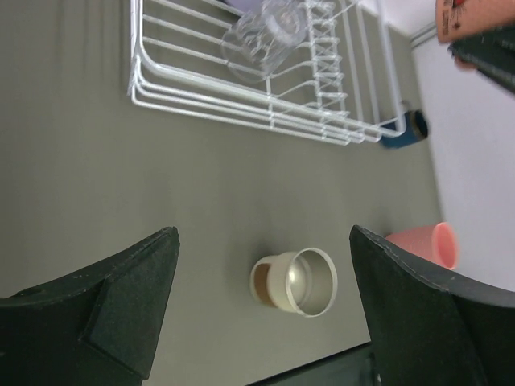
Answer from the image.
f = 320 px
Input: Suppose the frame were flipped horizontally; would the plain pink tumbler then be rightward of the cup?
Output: No
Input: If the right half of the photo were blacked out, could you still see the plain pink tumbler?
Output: No
